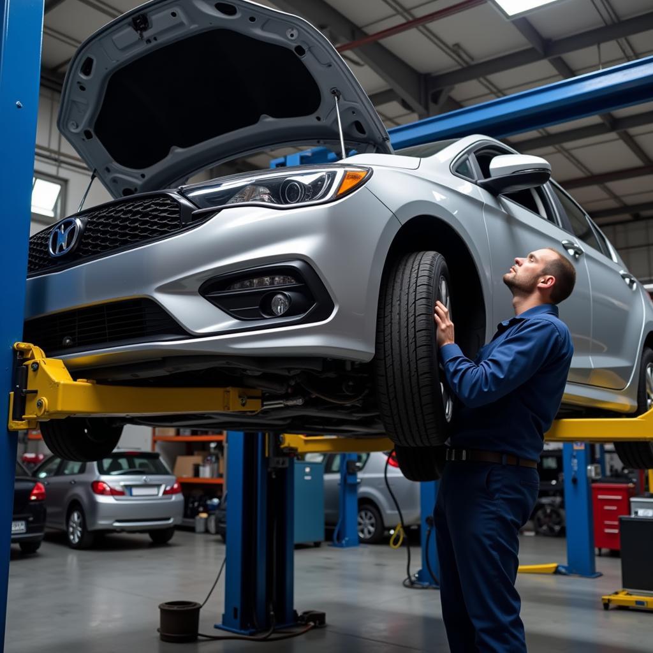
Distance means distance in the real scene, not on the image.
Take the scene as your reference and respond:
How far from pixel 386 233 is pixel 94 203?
10266 mm

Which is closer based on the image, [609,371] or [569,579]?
[609,371]

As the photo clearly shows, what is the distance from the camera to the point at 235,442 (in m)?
4.75

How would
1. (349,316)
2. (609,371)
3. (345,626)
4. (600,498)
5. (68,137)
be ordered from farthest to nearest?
(600,498) > (345,626) > (609,371) > (68,137) > (349,316)

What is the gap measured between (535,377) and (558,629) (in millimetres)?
3154

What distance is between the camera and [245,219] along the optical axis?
204cm

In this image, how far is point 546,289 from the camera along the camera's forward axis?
2.47 metres

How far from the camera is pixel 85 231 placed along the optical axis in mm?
2332

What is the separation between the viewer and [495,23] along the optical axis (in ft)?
29.8

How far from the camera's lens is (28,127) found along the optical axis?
210cm

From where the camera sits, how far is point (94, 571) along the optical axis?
7113mm

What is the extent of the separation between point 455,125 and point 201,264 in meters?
2.68

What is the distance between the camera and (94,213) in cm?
234

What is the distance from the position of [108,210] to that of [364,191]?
2.72ft

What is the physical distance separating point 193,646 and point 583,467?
4.77 meters

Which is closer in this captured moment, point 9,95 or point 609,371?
point 9,95

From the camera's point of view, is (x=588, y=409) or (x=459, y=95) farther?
(x=459, y=95)

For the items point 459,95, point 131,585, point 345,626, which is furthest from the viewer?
point 459,95

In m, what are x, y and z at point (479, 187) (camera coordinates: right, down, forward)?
(0.62, -0.56, 2.89)

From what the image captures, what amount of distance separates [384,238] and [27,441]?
35.7 ft

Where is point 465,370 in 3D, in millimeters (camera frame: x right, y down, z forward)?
(423, 133, 2180)

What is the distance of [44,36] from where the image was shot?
9.77 metres

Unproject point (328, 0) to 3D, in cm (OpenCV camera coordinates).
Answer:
(3, -395, 866)
